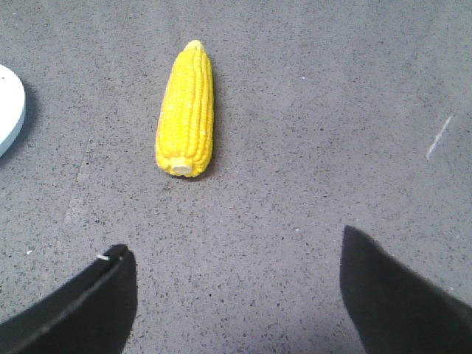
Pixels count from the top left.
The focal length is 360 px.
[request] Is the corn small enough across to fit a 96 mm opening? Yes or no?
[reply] Yes
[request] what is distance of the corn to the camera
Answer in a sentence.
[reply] Measured from the camera, the corn is 316 mm away.
